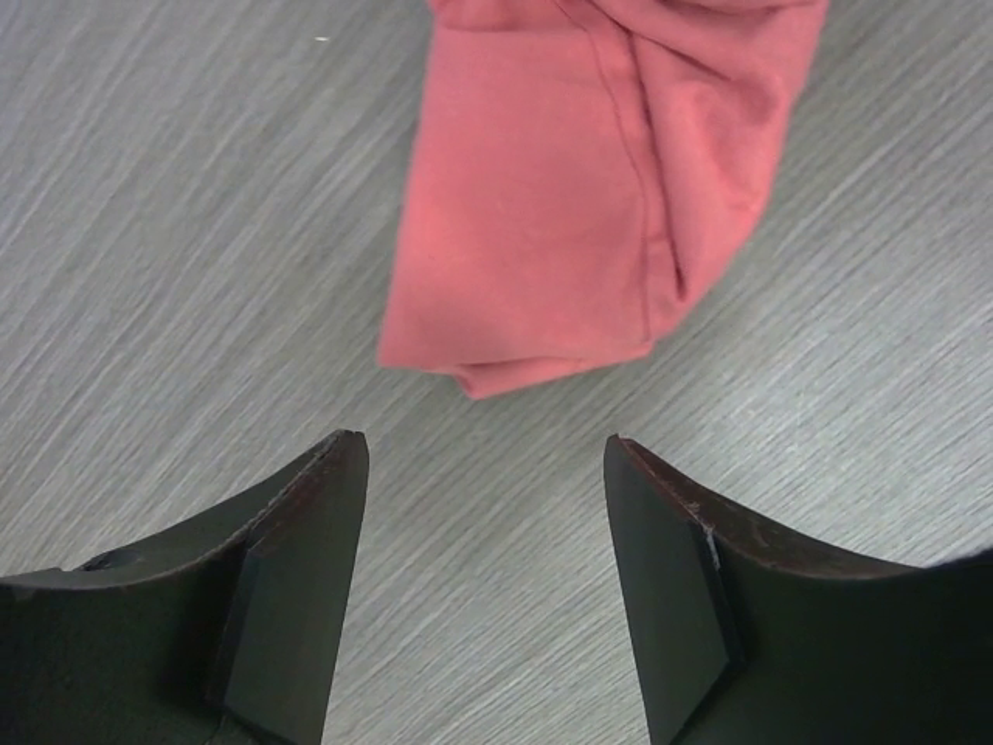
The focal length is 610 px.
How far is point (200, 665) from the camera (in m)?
0.066
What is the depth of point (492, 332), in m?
0.182
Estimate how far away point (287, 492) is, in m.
0.103
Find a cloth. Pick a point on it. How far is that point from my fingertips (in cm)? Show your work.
Where the fingertips would meet: at (484, 450), depth ≈ 14.9 cm
Cloth: at (598, 148), depth ≈ 16.9 cm
Ahead = object depth - fingertip depth = 16.9 - 14.9 = 2.0 cm
Right of the fingertips ≈ 3.1 cm
Down from the fingertips ≈ -8.2 cm
Straight-line distance = sqrt(ahead^2 + right^2 + down^2) = sqrt(2.0^2 + 3.1^2 + (-8.2)^2) = 9.0 cm
